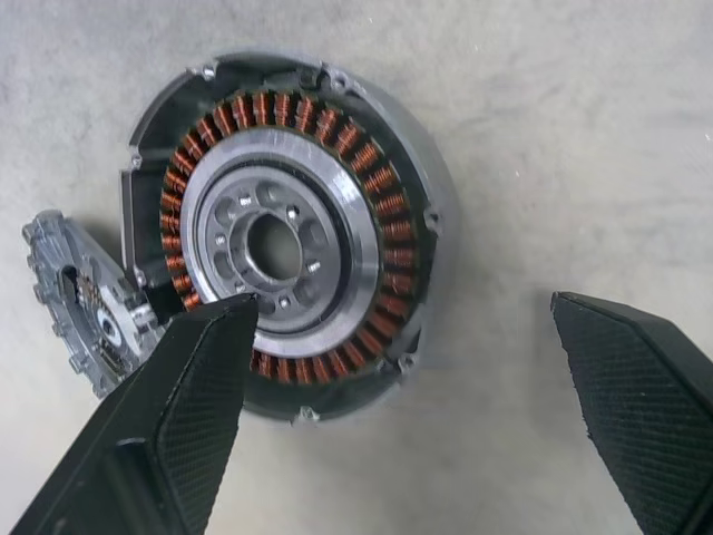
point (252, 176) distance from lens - 0.101 metres
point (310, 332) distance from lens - 0.109 metres
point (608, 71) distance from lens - 0.083 metres
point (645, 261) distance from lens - 0.090 metres
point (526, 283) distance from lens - 0.100 metres
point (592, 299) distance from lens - 0.091 metres
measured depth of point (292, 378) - 0.115 metres
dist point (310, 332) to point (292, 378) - 0.015 metres
